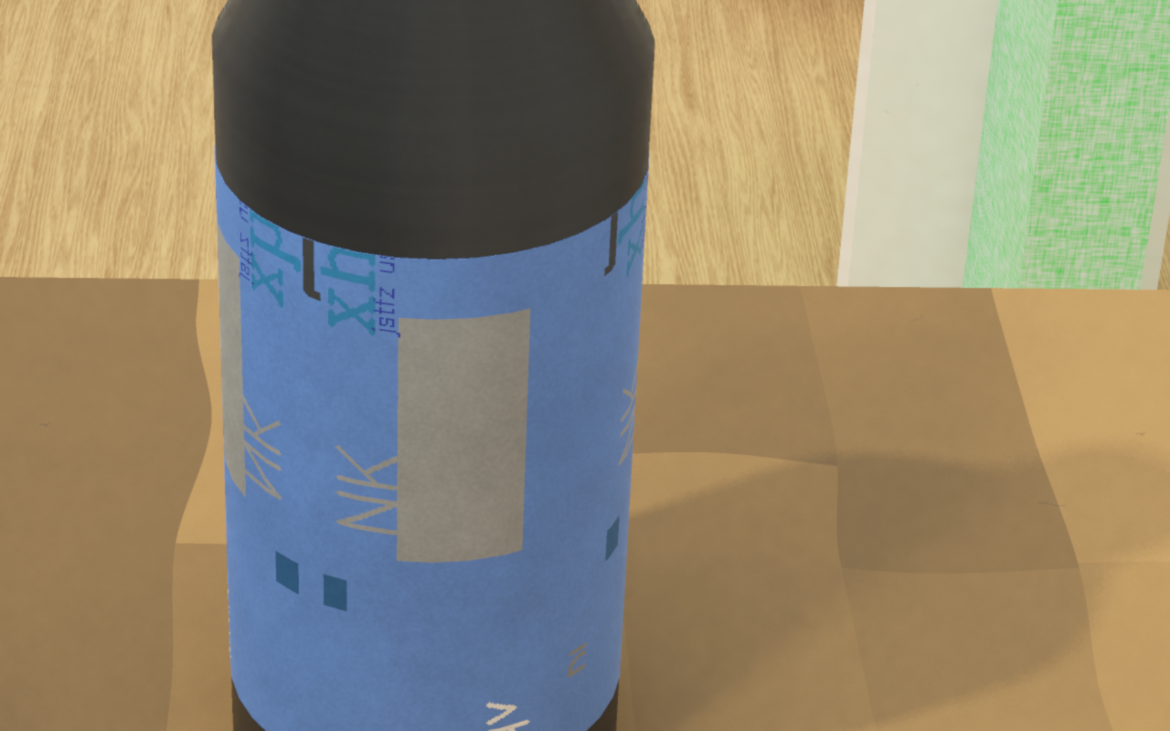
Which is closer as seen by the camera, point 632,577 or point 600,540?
point 600,540

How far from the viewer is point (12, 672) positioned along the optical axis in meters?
0.556

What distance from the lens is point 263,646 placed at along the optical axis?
0.512 meters

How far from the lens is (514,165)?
451 mm

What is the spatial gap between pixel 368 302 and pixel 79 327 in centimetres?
20.7

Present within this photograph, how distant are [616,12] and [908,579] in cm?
16.9

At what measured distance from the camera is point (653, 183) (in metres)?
2.434

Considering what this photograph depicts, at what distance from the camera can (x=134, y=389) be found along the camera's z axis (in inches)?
25.01

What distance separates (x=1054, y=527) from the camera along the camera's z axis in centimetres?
60.6

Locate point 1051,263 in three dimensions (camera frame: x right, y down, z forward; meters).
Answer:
(0.282, -0.062, 1.852)

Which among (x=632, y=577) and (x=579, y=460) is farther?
(x=632, y=577)

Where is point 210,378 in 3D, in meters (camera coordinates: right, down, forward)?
(-0.078, 0.003, 0.640)

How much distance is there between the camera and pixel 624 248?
1.565 feet

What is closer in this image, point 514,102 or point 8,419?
point 514,102

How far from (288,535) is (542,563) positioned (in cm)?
4.1

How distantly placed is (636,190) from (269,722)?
11.6 cm

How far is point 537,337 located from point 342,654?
68 mm

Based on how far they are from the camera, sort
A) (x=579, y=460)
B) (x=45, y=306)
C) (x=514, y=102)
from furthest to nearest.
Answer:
(x=45, y=306), (x=579, y=460), (x=514, y=102)

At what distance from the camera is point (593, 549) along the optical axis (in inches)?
19.82

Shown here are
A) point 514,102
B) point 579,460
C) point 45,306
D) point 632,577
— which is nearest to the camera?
point 514,102

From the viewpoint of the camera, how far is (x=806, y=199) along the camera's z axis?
2421mm

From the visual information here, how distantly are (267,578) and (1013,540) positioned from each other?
0.554ft

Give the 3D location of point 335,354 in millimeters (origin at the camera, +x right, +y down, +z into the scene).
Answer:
(-38, -2, 469)
